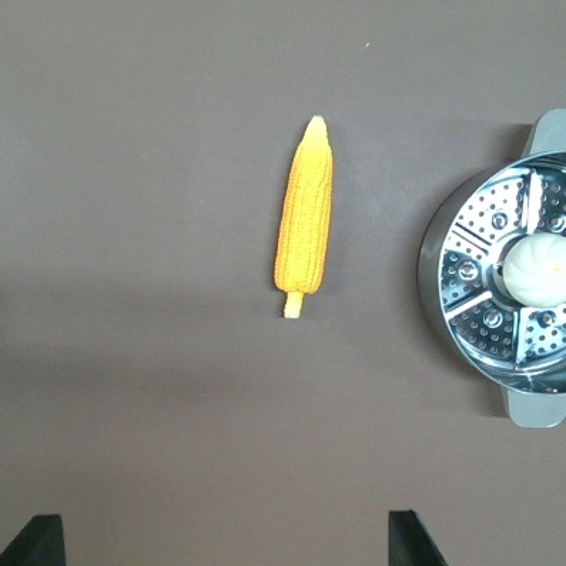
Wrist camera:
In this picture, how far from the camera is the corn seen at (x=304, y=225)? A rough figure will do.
About 56 centimeters.
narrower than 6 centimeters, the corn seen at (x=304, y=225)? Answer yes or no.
Yes.
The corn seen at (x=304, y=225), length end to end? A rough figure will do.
About 21 centimeters.
